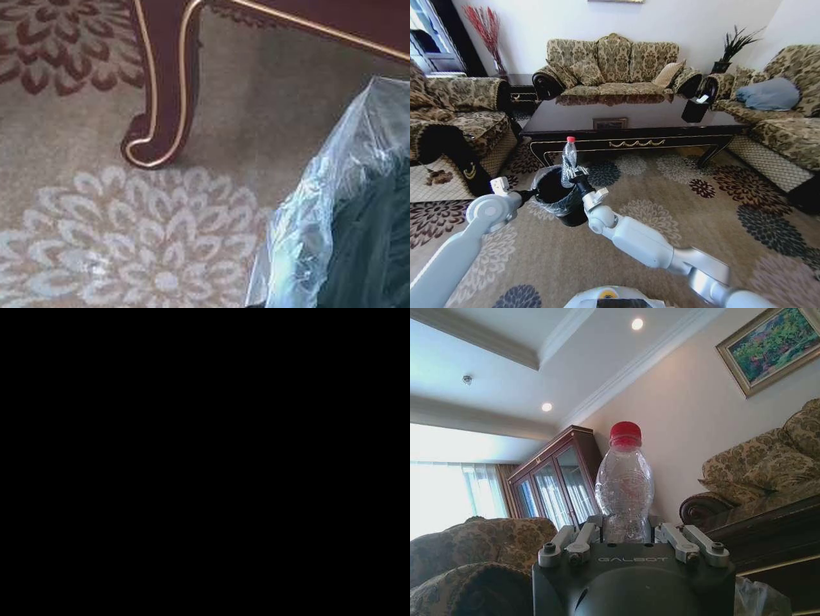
- how much further is the surface at (186,194) than the surface at (375,47) from the cam
(in m) Number only.
= 0.194
- Could you estimate how far the surface at (311,151) is from the camera in m? Number only.
= 0.932
- Say the depth of the surface at (254,165). (in m) Number only.
= 0.875
- Distance, the surface at (45,20) to the surface at (186,194) in m? Number only.
= 0.481
- In this picture, how far from the camera is the surface at (45,20) in m? Number only.
= 1.037
- How far does the surface at (24,0) lie from the point of view of this shot in m? Number only.
= 1.067
- Find the depth of the surface at (295,57). (in m) Number only.
= 1.150
